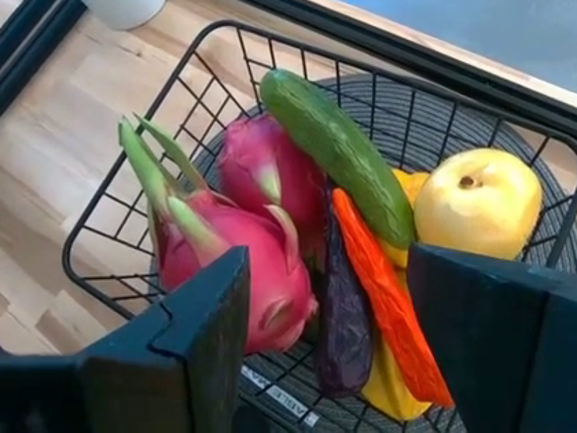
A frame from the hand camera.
At its longest, the green cucumber measures roughly 16.4cm.
Width-wise, the green cucumber comes in at 3.9cm.
From the viewpoint of this photo, the yellow pear is 25.9cm away.
Going straight from the green cucumber at x=335, y=151 to the yellow pear at x=477, y=200 covers 9.9cm.
